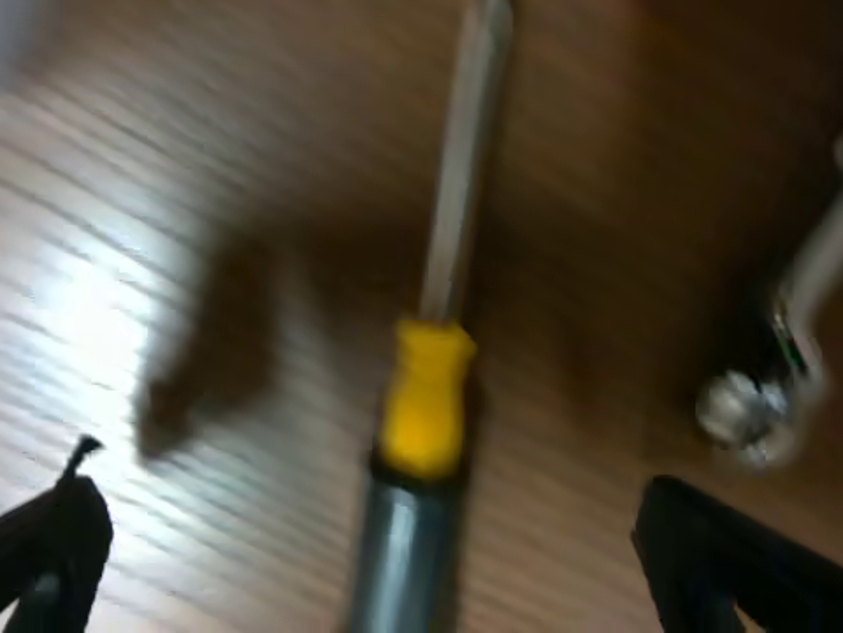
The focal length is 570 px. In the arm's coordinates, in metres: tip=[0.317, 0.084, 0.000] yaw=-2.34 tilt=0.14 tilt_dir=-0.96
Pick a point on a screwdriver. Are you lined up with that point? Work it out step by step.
Screwdriver: pixel (425, 396)
Going straight down, the gripper lands at: (365, 516)
Error right in the image ≈ 0.009 m
Error up in the image ≈ 0.022 m
Image right, in the arm's axes = (cos(yaw), sin(yaw)) = (cos(-2.34), sin(-2.34)) = (-0.696, -0.718)
Image up, in the arm's axes = (-sin(yaw), cos(yaw)) = (0.718, -0.696)
Move = error right · image right + error up · image up = 0.009 · (-0.696, -0.718) + 0.022 · (0.718, -0.696) = (0.010, -0.022) m
New position = tip + move = (0.317, 0.084) + (0.010, -0.022) = (0.327, 0.062) m
Length of the move = √(0.010² + (-0.022)²) = 0.024 m
Lined up (within 0.02 m)? 0.024 ≥ 0.02, so no
